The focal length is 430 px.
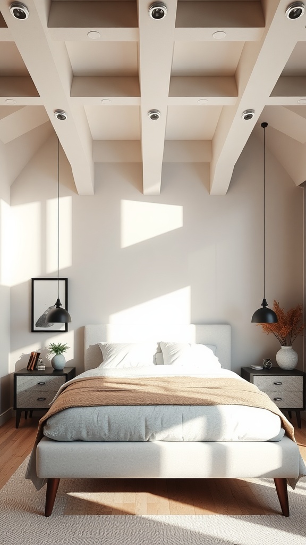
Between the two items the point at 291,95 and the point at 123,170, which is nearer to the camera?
the point at 291,95

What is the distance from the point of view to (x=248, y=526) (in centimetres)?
252

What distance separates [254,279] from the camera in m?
5.05

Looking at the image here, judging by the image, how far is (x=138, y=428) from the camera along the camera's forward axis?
2.75m

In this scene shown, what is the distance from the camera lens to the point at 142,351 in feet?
15.0

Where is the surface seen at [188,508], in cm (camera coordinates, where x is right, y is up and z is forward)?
(22, -149, 275)

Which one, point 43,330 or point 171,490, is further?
point 43,330

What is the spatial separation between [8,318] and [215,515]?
322 centimetres

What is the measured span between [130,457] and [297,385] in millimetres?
2425

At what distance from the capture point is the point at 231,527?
8.21ft

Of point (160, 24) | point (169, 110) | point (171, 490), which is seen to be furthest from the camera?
point (169, 110)

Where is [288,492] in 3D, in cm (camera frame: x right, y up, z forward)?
(93, -150, 297)

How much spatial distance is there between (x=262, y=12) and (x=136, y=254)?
2901 millimetres

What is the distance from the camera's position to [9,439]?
4.12 meters

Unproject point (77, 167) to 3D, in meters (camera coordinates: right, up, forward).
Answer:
(-0.79, 1.10, 4.54)

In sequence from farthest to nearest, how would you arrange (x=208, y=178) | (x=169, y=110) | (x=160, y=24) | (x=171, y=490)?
(x=208, y=178) → (x=169, y=110) → (x=171, y=490) → (x=160, y=24)

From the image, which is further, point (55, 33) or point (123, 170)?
point (123, 170)

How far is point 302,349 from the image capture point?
4980mm

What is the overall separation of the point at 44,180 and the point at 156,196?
4.36ft

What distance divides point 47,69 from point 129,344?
2.81 m

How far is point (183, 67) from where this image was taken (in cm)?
340

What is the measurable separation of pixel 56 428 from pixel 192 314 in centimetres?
256

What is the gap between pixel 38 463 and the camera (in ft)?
8.77
